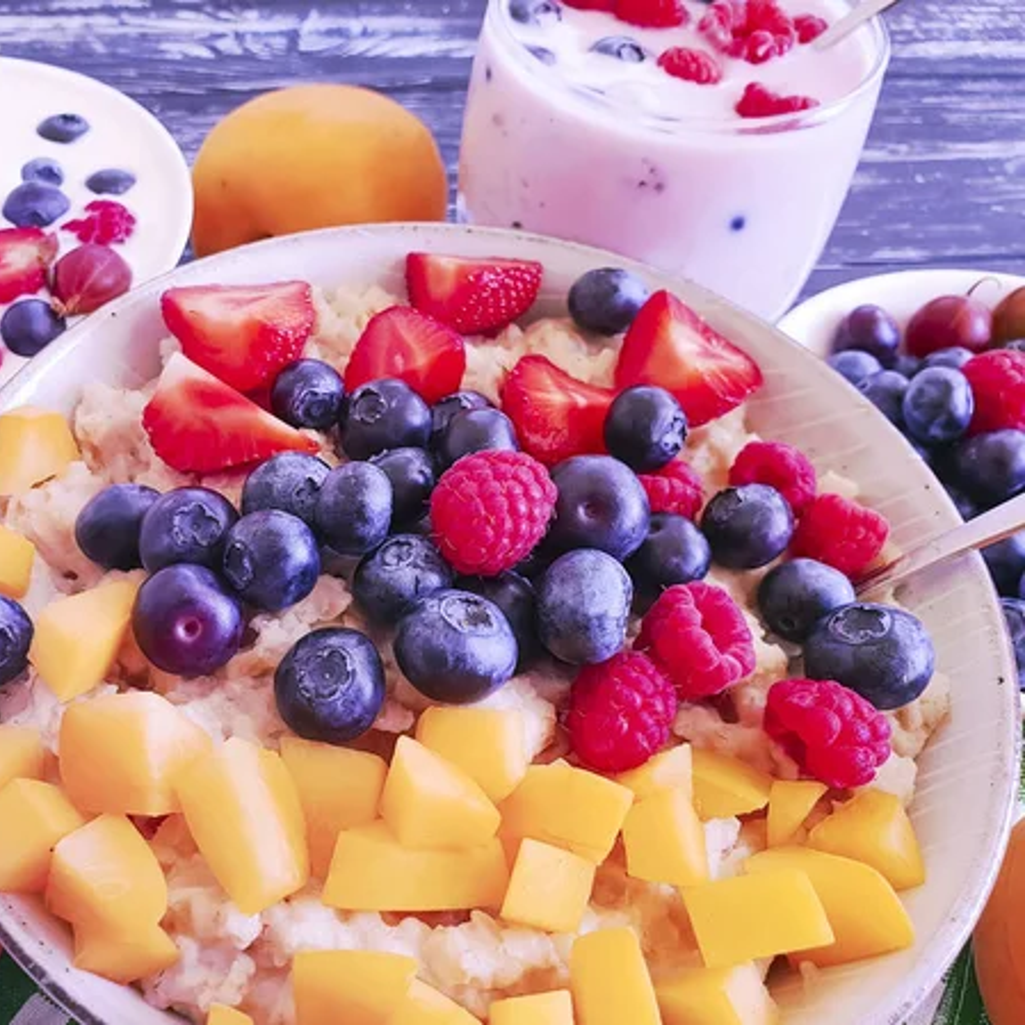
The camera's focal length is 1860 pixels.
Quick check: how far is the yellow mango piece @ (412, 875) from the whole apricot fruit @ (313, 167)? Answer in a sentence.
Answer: A string stretched from the yellow mango piece @ (412, 875) to the whole apricot fruit @ (313, 167) would measure 174 millimeters.
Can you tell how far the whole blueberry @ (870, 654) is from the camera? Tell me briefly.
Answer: The depth of the whole blueberry @ (870, 654) is 263 millimeters.
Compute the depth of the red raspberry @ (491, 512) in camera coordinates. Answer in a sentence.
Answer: The estimated depth of the red raspberry @ (491, 512) from the camera is 261 millimeters.
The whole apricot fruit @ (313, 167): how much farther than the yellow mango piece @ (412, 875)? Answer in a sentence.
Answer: Relative to the yellow mango piece @ (412, 875), the whole apricot fruit @ (313, 167) is further back by 128 millimeters.
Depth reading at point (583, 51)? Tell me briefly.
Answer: In camera coordinates, point (583, 51) has a depth of 347 millimeters.
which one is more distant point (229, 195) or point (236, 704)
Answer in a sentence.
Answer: Between point (229, 195) and point (236, 704), the one lying at greater depth is point (229, 195).
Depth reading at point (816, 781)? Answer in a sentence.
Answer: In this image, the depth of point (816, 781) is roughly 261 millimeters.
